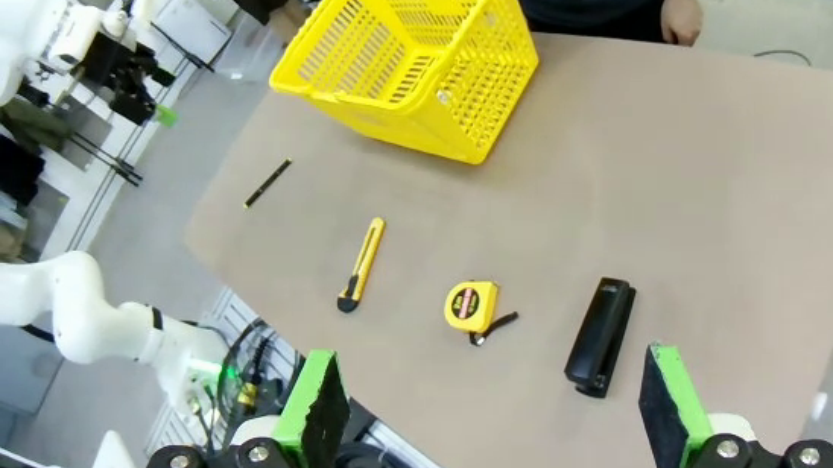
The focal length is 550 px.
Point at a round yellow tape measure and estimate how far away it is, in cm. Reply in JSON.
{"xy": [471, 303], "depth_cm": 63.6}
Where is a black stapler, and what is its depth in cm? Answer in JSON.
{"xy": [589, 368], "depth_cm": 49.8}
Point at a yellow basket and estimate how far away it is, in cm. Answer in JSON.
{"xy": [417, 55], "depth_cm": 94.7}
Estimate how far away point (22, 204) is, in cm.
302.2
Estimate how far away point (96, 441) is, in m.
2.418
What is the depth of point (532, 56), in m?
0.763
